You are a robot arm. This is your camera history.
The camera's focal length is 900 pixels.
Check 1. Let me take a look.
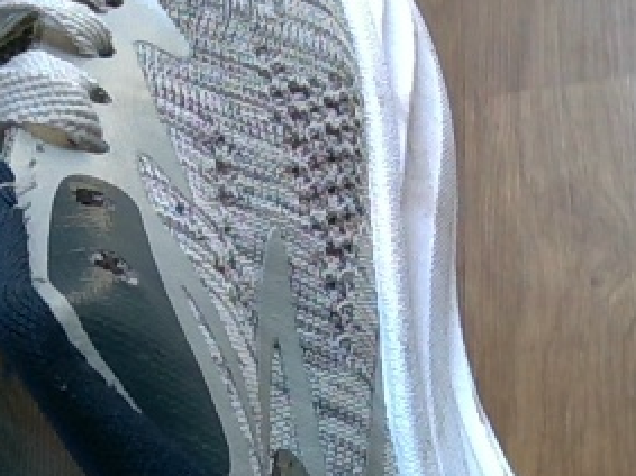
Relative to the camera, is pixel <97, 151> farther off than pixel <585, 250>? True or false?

false

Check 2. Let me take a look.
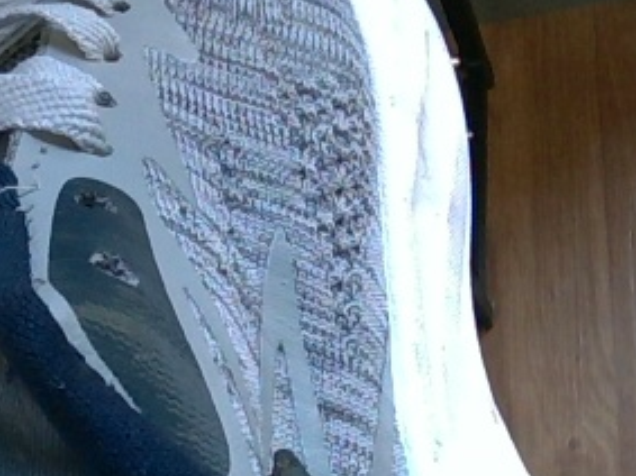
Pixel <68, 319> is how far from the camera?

~8.1 cm

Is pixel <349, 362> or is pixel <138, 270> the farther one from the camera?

pixel <349, 362>

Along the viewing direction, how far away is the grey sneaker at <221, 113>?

~13.5 cm

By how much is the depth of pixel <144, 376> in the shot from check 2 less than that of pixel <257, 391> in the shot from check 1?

3.4 cm

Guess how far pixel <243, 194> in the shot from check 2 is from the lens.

~13.0 cm

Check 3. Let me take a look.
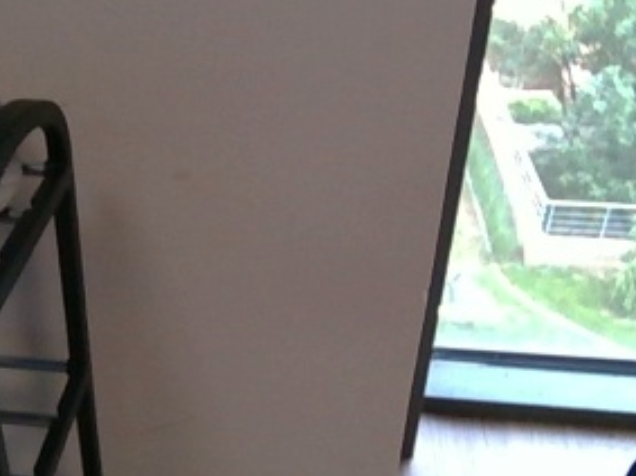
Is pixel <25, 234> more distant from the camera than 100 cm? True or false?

false

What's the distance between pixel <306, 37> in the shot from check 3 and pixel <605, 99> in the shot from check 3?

~61.0 cm

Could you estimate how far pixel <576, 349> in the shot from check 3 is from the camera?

~126.9 cm

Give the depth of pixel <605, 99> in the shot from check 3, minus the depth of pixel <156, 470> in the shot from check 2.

98.8 cm

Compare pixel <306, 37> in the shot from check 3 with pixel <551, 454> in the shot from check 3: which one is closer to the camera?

pixel <306, 37> in the shot from check 3

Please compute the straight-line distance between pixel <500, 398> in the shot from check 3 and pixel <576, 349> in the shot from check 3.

~13.4 cm

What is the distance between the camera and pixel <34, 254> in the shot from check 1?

~8.7 cm

